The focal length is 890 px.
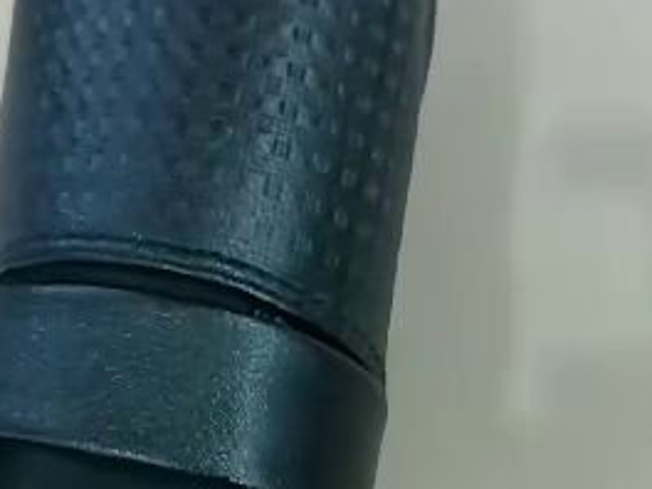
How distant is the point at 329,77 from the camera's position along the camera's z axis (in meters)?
0.122

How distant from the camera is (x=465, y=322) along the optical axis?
0.245 m

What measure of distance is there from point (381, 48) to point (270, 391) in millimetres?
52

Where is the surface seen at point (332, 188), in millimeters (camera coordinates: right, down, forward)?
(1, -7, 120)

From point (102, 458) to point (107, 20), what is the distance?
59mm

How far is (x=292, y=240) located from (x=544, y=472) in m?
0.155

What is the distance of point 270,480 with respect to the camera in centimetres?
10.5

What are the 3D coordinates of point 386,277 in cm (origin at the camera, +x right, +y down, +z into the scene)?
(0.9, 0.5, 12.7)

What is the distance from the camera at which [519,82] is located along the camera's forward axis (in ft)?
0.788

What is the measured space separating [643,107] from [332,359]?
6.07 inches

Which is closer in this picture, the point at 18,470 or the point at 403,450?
the point at 18,470

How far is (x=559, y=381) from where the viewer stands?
9.41 inches

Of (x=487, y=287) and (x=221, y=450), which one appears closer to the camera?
(x=221, y=450)

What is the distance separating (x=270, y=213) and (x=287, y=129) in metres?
0.012

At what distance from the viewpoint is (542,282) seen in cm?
24.0

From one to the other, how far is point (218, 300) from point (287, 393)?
0.014 m

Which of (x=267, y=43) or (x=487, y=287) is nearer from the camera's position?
(x=267, y=43)

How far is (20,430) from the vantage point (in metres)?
0.104

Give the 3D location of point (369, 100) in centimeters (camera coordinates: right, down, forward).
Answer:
(0.6, -2.0, 12.6)

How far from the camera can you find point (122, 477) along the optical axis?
103 mm

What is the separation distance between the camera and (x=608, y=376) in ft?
0.774
